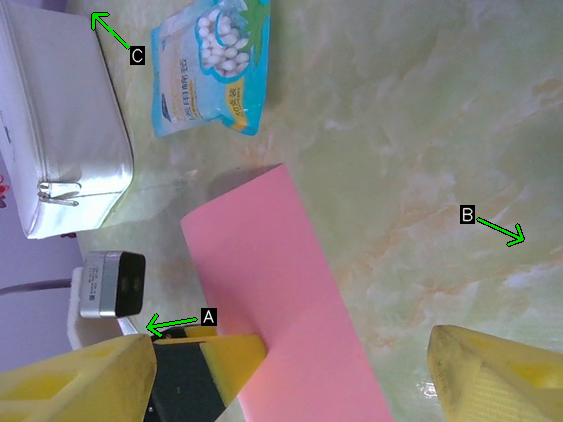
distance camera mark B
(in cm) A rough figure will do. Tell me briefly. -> The depth of mark B is 13 cm.
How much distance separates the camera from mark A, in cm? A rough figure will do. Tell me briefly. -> Looking through the camera, mark A is about 45 cm away.
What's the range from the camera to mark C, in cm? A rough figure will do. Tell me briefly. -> The distance from the camera to mark C is 40 cm.
